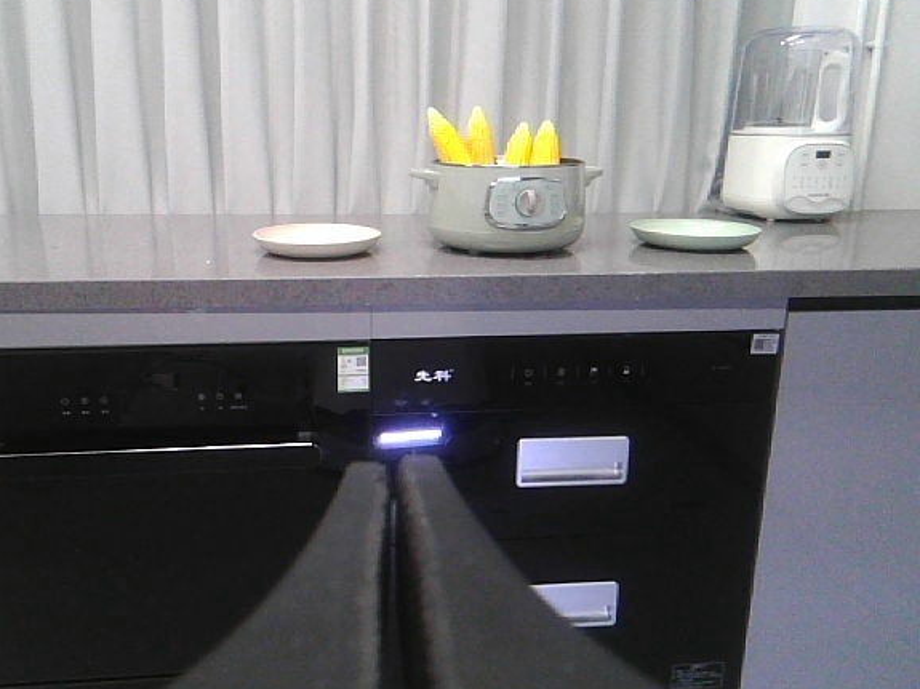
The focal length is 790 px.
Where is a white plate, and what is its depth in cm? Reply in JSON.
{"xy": [316, 242], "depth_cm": 117.9}
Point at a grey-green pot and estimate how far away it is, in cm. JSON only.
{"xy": [506, 215], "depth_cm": 116.5}
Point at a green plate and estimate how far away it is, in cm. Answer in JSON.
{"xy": [695, 235], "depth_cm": 120.3}
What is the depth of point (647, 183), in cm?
171.4
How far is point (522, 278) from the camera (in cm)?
104.4
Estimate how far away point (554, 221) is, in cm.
118.0
